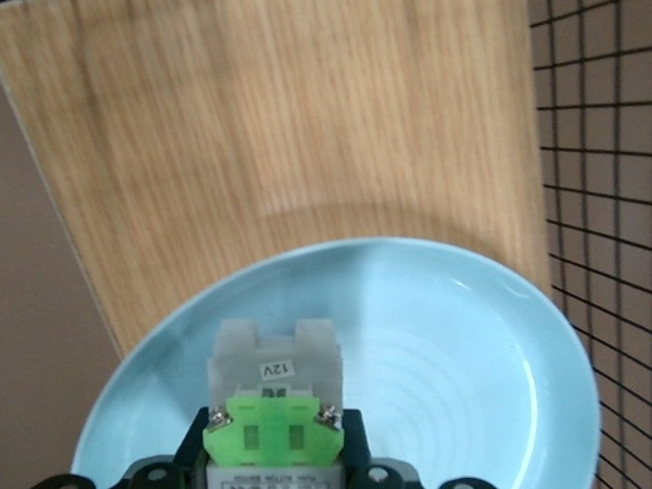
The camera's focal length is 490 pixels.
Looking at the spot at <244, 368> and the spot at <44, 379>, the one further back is the spot at <44, 379>.
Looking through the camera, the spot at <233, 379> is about 12.7 cm away.
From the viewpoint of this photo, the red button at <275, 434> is 12.3 cm away.
